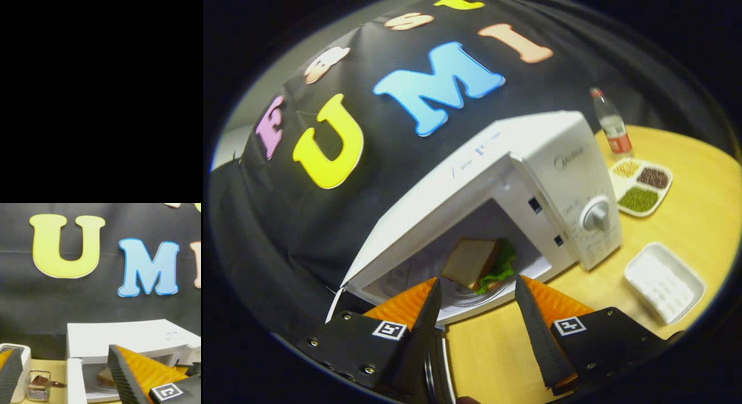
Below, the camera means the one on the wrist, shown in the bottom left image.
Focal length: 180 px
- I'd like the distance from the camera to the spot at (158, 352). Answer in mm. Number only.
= 487
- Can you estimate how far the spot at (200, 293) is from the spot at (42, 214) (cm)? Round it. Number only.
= 103
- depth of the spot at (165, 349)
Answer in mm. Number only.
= 489
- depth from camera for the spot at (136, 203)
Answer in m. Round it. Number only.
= 0.79
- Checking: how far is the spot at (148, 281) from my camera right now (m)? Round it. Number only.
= 0.89
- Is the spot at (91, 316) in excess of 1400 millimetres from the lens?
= Nope
